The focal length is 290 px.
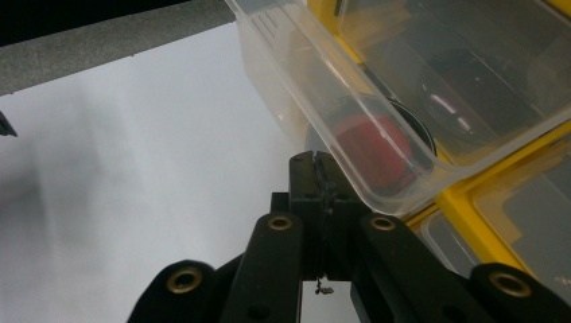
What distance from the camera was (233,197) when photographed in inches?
10.32

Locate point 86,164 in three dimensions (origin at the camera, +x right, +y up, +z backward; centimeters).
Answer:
(-18.7, -0.4, -27.4)

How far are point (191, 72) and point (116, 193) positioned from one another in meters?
0.150

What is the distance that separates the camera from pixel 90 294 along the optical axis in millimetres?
226

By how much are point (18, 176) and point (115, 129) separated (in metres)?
0.092

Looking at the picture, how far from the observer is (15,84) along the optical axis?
1.089m

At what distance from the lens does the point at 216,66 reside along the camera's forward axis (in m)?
0.328

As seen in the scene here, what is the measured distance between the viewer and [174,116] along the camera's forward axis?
0.981 ft

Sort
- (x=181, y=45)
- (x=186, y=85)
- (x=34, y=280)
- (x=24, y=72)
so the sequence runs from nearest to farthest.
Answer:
1. (x=34, y=280)
2. (x=186, y=85)
3. (x=181, y=45)
4. (x=24, y=72)

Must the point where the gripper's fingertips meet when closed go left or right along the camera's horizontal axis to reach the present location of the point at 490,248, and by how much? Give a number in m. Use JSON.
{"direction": "right", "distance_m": 0.083}

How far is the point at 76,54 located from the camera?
1158 mm

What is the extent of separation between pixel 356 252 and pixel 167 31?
133.3 cm

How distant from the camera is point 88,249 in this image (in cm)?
24.1

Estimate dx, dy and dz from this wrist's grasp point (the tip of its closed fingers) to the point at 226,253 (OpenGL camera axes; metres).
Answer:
(-0.057, -0.070, -0.129)

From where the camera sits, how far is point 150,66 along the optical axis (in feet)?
1.072

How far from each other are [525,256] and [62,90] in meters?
0.404

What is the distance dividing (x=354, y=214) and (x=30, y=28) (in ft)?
4.776

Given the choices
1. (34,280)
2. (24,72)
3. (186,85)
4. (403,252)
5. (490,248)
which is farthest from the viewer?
(24,72)

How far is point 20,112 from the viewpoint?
297 mm

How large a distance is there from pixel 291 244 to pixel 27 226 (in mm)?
288

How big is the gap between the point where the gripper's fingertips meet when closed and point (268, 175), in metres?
0.161

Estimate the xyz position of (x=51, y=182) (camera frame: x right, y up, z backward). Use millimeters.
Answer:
(-213, -20, -266)

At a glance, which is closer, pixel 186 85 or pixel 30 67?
pixel 186 85

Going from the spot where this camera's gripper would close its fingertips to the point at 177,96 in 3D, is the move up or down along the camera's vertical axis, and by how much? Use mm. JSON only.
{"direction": "up", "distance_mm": 75}

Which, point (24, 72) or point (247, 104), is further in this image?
point (24, 72)

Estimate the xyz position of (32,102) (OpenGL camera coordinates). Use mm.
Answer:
(-263, 60, -303)
